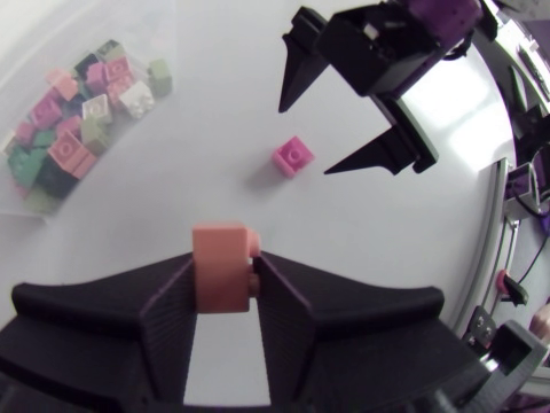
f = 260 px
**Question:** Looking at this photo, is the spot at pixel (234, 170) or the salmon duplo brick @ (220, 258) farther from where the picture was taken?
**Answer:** the spot at pixel (234, 170)

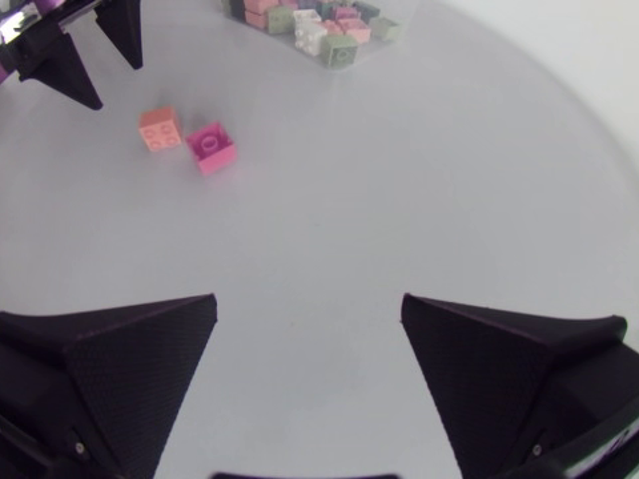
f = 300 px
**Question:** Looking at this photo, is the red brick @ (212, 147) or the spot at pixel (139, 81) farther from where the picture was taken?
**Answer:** the spot at pixel (139, 81)

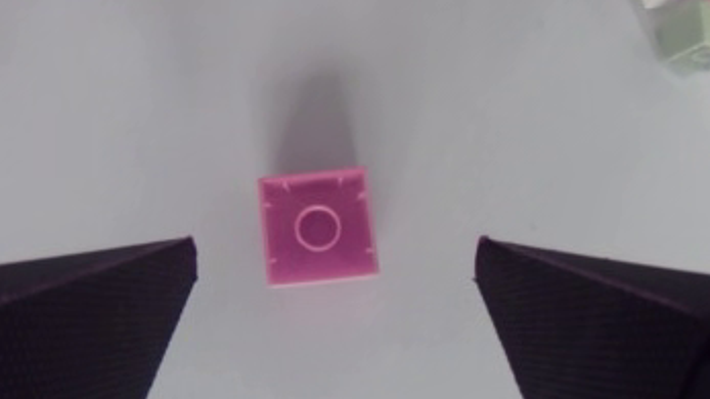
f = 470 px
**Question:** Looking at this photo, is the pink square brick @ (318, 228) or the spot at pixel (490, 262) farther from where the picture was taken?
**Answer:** the pink square brick @ (318, 228)

